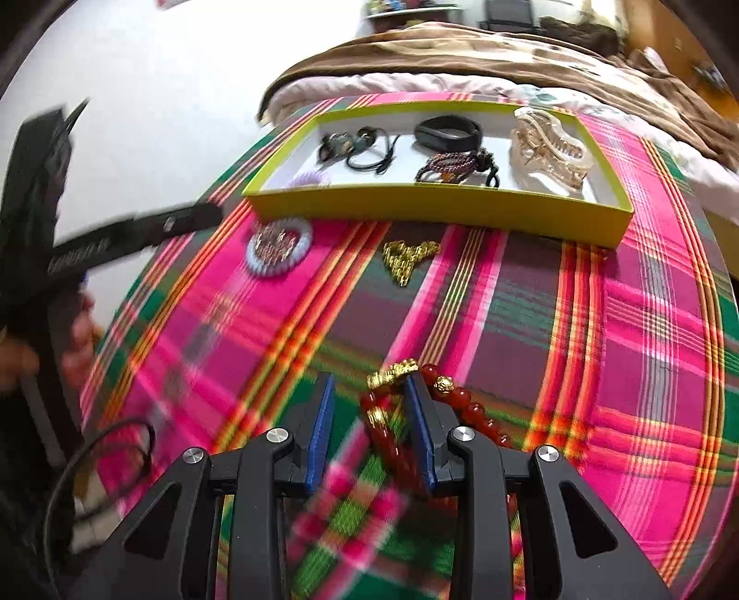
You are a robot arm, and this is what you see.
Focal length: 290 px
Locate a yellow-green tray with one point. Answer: column 439, row 206
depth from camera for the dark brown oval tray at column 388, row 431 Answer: I can't see the dark brown oval tray here.
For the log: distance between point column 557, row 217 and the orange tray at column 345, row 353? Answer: There isn't an orange tray in this view.
